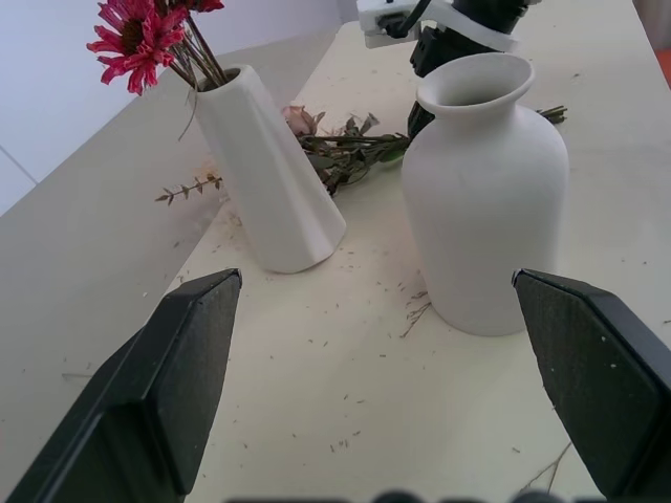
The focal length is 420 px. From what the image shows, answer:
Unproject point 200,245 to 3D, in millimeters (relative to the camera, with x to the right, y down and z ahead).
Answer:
(-121, -7, 371)

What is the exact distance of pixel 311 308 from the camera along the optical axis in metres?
0.29

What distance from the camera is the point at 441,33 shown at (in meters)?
0.28

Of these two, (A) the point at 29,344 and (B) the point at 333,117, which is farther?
(B) the point at 333,117

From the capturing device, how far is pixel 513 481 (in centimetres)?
18.6

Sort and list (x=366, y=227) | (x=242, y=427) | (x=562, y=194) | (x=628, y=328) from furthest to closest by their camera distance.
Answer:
(x=366, y=227) > (x=242, y=427) > (x=562, y=194) > (x=628, y=328)

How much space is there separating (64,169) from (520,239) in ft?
2.19

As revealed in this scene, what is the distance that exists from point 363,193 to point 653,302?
0.22m

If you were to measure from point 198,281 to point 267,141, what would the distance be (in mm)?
198

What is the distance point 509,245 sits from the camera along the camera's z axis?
192mm

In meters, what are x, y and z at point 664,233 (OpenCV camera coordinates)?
(0.200, -0.012, 0.248)

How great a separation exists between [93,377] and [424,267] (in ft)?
0.62

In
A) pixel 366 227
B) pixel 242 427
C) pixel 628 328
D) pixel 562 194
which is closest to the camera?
pixel 628 328

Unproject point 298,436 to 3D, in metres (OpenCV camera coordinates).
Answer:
(-0.021, 0.103, 0.231)

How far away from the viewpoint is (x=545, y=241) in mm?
197

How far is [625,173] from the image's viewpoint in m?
0.29

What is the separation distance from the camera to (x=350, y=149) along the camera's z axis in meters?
0.37

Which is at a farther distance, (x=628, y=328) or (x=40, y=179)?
(x=40, y=179)

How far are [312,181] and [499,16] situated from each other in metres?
0.16

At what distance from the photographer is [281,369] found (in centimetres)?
26.4

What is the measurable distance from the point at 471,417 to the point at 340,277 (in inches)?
5.14

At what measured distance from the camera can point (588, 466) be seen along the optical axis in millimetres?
74

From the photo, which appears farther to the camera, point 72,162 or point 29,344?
point 72,162
